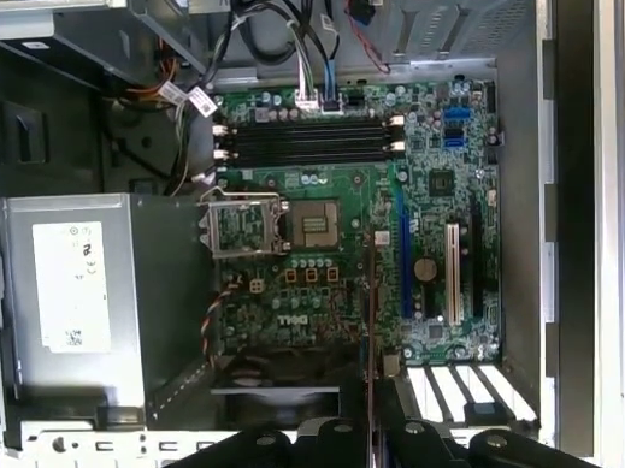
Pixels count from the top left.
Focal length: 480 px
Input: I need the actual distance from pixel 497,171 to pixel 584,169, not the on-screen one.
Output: Pixel 497,171 and pixel 584,169 sit about 15.1 cm from each other.
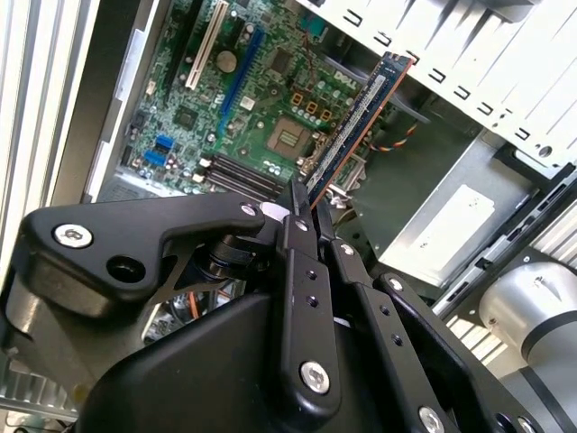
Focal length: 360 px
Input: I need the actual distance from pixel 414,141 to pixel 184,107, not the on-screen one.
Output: Pixel 414,141 and pixel 184,107 sit about 23.8 cm from each other.
